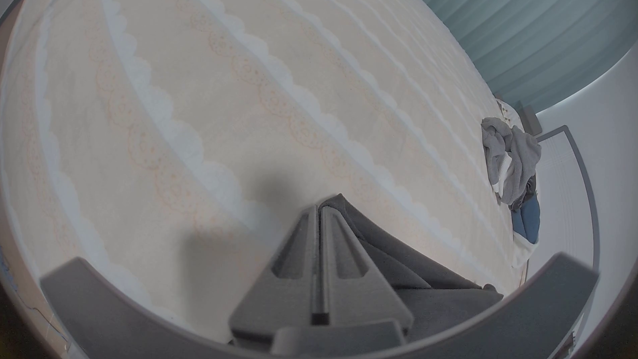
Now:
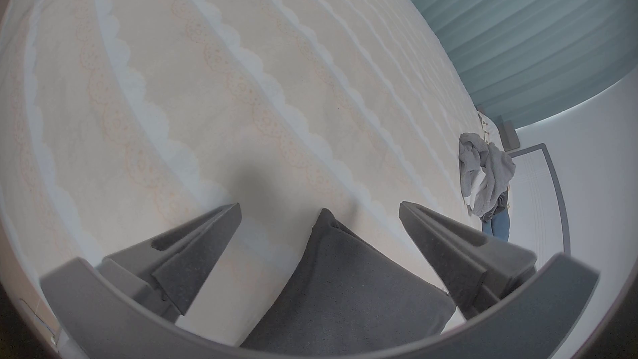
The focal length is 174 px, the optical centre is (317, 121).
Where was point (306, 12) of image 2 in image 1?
[309, 2]
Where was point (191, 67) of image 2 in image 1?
[196, 53]
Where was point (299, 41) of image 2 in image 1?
[304, 26]
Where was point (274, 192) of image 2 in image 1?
[286, 174]
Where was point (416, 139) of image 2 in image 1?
[436, 122]
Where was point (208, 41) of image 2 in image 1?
[213, 29]
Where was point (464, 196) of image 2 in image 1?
[492, 183]
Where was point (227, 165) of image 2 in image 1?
[233, 145]
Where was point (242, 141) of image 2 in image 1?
[249, 121]
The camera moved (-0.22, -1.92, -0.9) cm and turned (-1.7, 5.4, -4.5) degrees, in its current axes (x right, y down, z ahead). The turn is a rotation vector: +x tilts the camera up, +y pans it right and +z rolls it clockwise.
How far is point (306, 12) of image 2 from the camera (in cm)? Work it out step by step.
In image 1: (309, 2)
Lens distortion: too large to triangulate
Depth by eye ≈ 18.2 cm
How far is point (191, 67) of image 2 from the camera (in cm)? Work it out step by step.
In image 1: (196, 53)
Lens distortion: too large to triangulate
Depth by eye ≈ 9.8 cm
